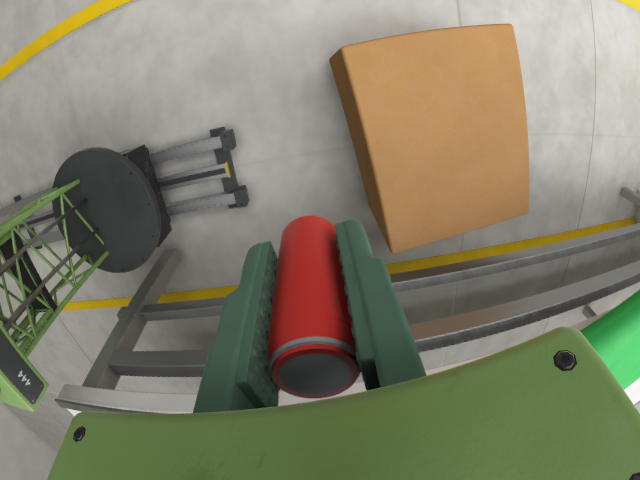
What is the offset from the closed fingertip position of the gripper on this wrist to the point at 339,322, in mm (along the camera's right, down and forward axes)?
(10, 23, -62)

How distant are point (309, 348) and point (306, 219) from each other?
0.072 metres

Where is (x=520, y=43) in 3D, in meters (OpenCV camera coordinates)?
(0.820, -0.804, 0.926)

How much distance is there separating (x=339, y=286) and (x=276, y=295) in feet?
0.068

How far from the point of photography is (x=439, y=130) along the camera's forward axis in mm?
748

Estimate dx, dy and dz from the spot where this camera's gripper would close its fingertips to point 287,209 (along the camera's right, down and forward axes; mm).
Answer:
(-125, -121, 1102)

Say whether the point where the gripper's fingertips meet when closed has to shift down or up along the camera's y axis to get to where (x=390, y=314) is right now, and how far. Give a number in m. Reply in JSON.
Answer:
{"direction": "down", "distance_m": 0.019}

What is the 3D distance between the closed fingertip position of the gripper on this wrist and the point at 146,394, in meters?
0.700

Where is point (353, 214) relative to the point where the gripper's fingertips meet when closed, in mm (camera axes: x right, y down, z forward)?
(141, -103, 1126)

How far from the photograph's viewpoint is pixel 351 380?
3.28 inches

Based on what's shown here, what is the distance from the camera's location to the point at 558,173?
120.6cm

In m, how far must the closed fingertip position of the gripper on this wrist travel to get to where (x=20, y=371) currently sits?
0.660

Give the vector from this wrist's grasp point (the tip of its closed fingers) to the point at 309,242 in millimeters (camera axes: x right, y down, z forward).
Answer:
(1, 2, -27)

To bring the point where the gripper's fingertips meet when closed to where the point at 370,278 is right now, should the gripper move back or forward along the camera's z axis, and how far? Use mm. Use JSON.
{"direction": "back", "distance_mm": 57}

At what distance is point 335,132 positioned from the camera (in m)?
1.109

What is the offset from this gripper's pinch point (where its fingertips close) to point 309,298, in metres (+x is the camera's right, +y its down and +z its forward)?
(0.002, 0.018, -0.056)

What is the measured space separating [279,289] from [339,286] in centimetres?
2.0

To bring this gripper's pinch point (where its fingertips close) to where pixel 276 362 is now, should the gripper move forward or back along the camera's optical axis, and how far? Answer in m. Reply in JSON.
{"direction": "back", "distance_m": 0.068}

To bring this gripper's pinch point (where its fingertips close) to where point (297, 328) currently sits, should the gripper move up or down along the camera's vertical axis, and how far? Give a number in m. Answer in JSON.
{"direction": "down", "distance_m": 0.024}

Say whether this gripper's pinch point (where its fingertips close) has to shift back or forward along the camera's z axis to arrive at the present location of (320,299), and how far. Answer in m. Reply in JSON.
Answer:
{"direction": "back", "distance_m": 0.056}
